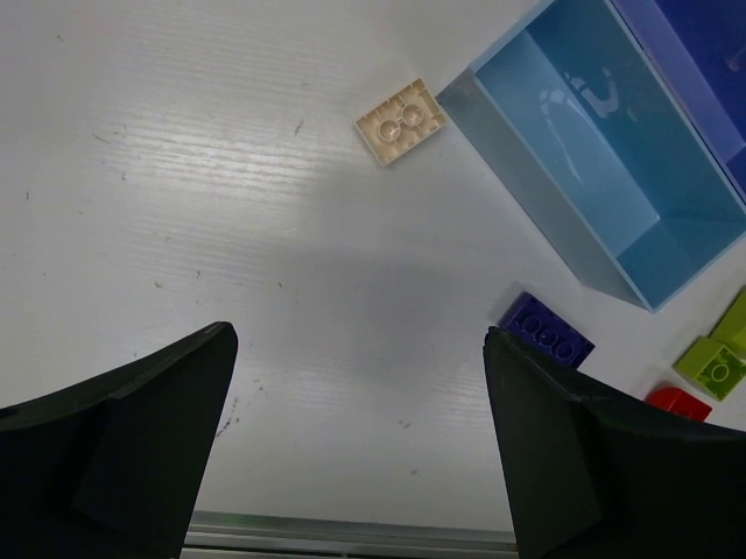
<question>After img = np.fliplr(img), which side of the purple lego located at (529, 319) is the lime-green lego located at (711, 363) on, left or right?
A. left
B. right</question>
<answer>A</answer>
<question>Does a rightward nudge carry the purple lego located at (529, 319) away from the centre or toward the centre of the image?
A. away from the centre
B. toward the centre</question>
<answer>A</answer>
<question>Bucketing x into two bins where bin 0 is the right half, which does the light blue tray located at (571, 115) fall in, column 1 or column 0?
A. column 1
B. column 0</question>
<answer>B</answer>
